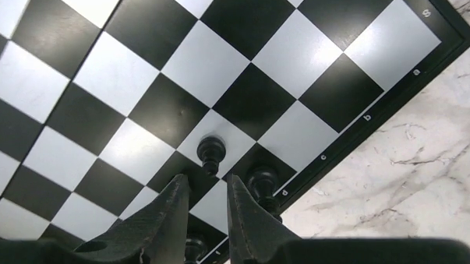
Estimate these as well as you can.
Operator: At what distance from the camera does the board appear? A rough figure will do.
Robot: 16 centimeters
Operator: What depth does the camera see the black pawn near <212, 146> at? A rough figure will do.
Robot: 18 centimeters
